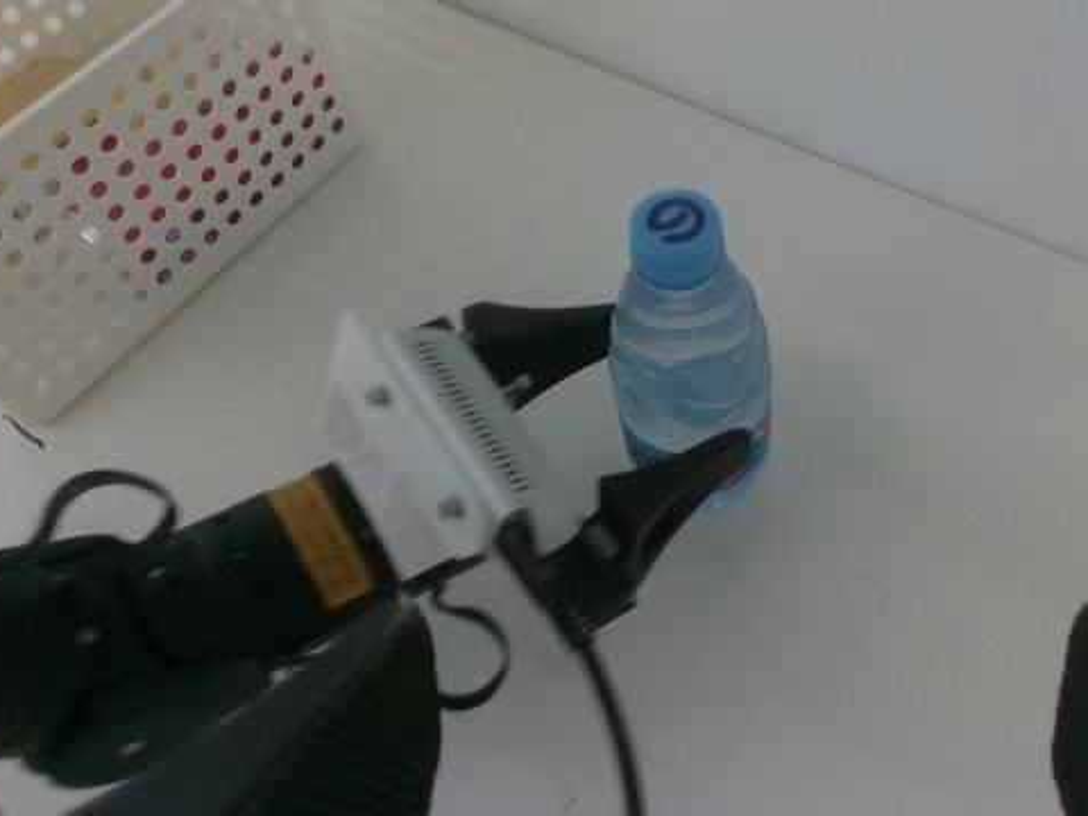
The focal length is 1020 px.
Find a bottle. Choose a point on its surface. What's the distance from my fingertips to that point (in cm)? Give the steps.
Where the fingertips would meet: at (739, 689), depth ≈ 11.9 cm
Bottle: at (687, 354), depth ≈ 35.7 cm
Ahead = object depth - fingertip depth = 35.7 - 11.9 = 23.8 cm
Right of the fingertips ≈ -0.3 cm
Down from the fingertips ≈ -5.2 cm
Distance = √(ahead² + right² + down²) = √(23.8² + (-0.3)² + (-5.2)²) = 24.4 cm
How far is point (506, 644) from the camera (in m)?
0.423
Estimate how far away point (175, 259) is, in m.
0.505
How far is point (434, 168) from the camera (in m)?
0.570
